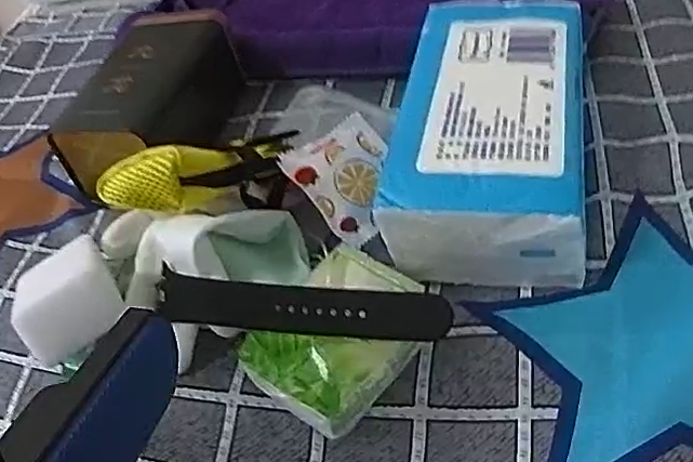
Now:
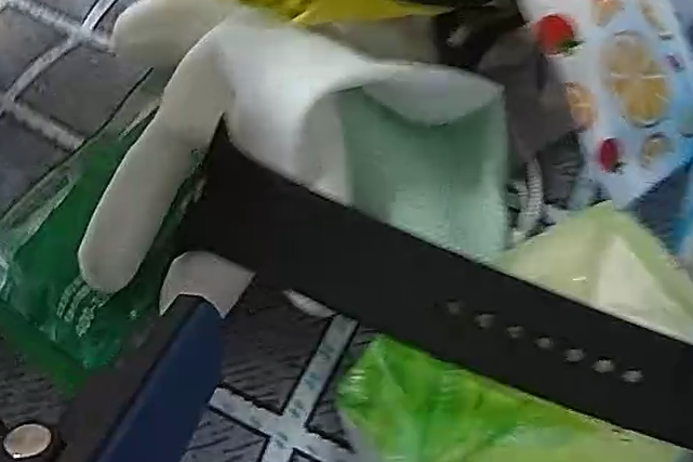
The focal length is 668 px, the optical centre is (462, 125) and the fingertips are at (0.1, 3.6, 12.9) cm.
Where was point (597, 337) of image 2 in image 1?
[341, 301]
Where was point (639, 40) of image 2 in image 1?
[358, 162]
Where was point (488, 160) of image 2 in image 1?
[295, 250]
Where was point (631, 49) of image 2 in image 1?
[353, 169]
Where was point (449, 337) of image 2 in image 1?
[277, 320]
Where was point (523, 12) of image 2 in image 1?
[285, 172]
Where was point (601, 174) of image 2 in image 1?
[344, 235]
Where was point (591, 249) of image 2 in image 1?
[340, 268]
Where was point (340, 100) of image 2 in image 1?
[207, 238]
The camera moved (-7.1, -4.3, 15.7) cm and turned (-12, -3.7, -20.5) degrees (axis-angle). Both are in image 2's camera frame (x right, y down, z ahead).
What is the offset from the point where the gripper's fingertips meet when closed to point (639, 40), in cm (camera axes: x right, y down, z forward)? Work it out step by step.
Match in image 1: (358, 162)
Lens distortion: small
Corrected for the turn = (358, 162) rotated by (12, 3.7, 20.5) degrees = (418, -7)
Shift in x = 418 - 639 = -221 px
Pixels from centre = 418 - 462 = -44 px
Depth = (focal length · move right - pixels from centre · move ahead) / shift = (668 · (-7.1) - (-44) · 15.7) / (-221) = (-4742.8 - (-690.8)) / (-221) = -4052 / (-221) = 18.3 cm
Right of the camera ≈ 5.0 cm
Down from the camera ≈ -2.4 cm
Offset = (right, down, depth) - fingertips = (5.0, -2.4, 18.3) - (0.1, 3.6, 12.9) = (4.9, -6.0, 5.4) cm
Between the fingers? no
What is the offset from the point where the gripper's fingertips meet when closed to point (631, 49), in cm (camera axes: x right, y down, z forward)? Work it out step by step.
Match in image 1: (353, 169)
Lens distortion: small
Corrected for the turn = (353, 169) rotated by (12, 3.7, 20.5) degrees = (411, -2)
Shift in x = 411 - 631 = -220 px
Pixels from centre = 411 - 462 = -51 px
Depth = (focal length · move right - pixels from centre · move ahead) / shift = (668 · (-7.1) - (-51) · 15.7) / (-220) = (-4742.8 - (-800.7)) / (-220) = -3942.1 / (-220) = 17.9 cm
Right of the camera ≈ 4.7 cm
Down from the camera ≈ -2.1 cm
Offset = (right, down, depth) - fingertips = (4.7, -2.1, 17.9) - (0.1, 3.6, 12.9) = (4.6, -5.7, 5.0) cm
Between the fingers? no
